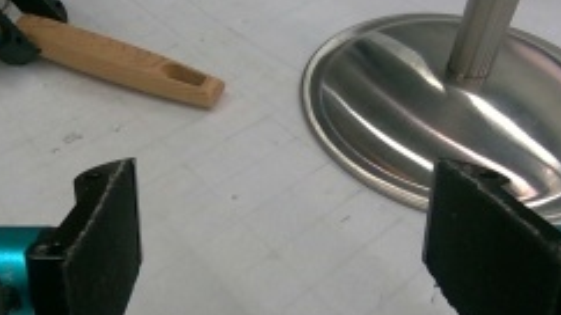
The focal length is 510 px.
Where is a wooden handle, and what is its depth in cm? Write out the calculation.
Pixel: (86, 52)
Opposite edges: (111, 81), (124, 42)
Size in the image = sqrt((124 - 111)^2 + (81 - 42)^2) = 41 px
Actual size: about 2.1 cm
Depth = focal length * actual size / size in the image = 510 * 2.1 / 41 = 26.1 cm
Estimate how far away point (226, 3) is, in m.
0.309
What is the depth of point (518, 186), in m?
0.196
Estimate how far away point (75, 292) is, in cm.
7.2
